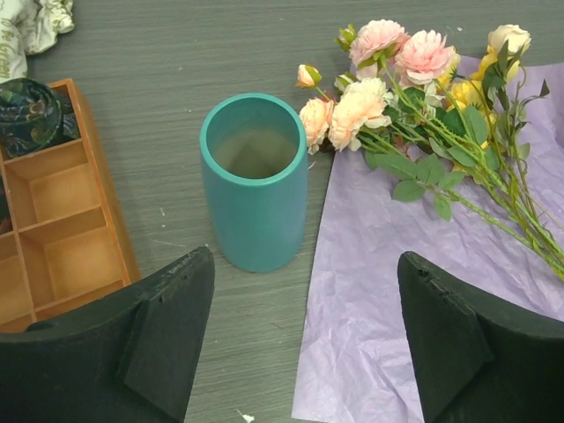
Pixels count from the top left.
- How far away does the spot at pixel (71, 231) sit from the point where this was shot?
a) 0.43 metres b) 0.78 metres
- a
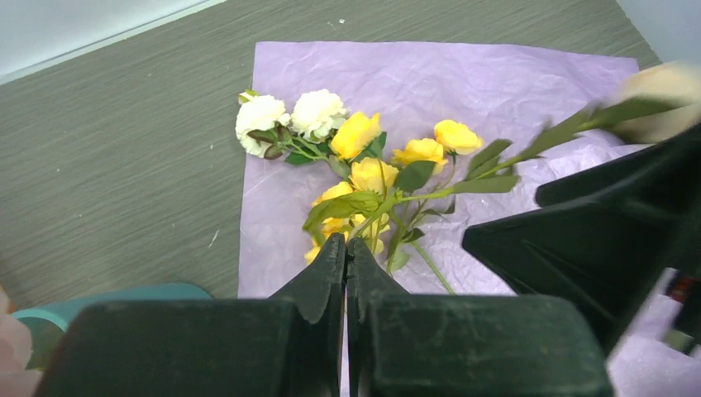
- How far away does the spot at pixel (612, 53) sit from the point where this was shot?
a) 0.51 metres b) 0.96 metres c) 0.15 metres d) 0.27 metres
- a
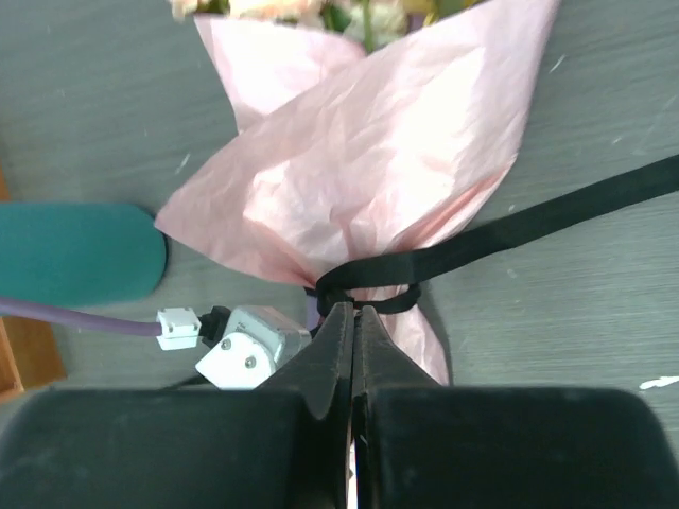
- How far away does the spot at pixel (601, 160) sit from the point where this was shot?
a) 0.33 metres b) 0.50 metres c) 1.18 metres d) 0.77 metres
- a
